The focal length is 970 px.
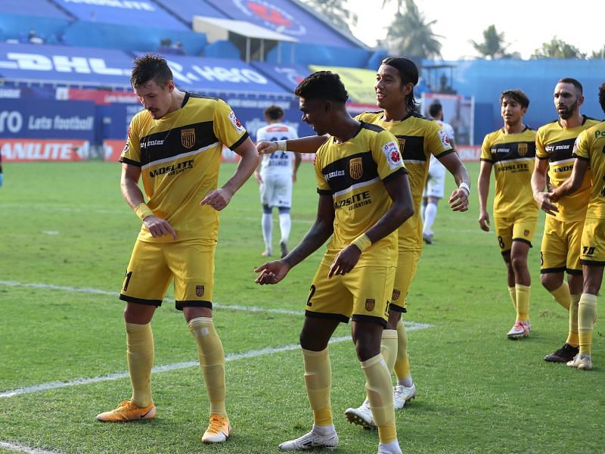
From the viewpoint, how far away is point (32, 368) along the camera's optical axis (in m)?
6.95

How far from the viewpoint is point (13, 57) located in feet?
158

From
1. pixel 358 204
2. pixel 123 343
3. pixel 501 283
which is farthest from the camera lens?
pixel 501 283

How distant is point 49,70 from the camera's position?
48375 mm

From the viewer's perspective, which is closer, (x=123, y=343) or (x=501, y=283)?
(x=123, y=343)

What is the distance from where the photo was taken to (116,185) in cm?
2670

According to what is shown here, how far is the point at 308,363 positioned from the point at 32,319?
442 cm

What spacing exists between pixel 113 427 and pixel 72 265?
7428mm

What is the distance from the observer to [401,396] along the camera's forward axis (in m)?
6.16

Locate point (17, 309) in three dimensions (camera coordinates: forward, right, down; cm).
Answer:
(937, -275, 79)

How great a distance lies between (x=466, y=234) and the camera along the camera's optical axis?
1747 centimetres

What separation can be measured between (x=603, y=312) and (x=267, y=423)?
517 cm

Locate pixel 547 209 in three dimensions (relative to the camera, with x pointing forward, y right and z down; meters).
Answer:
(7.64, 1.93, -0.13)

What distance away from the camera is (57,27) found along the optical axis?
54.8m

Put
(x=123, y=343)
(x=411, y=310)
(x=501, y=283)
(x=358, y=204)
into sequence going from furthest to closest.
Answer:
(x=501, y=283) → (x=411, y=310) → (x=123, y=343) → (x=358, y=204)

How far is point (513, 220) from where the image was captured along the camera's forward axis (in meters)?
8.95

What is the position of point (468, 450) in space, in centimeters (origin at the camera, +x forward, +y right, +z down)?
(520, 89, 120)

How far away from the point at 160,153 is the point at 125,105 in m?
35.1

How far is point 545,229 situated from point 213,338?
3716 millimetres

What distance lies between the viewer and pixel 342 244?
5.14 meters

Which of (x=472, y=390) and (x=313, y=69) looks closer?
(x=472, y=390)

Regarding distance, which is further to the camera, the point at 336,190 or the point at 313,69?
the point at 313,69

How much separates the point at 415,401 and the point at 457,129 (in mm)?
50111
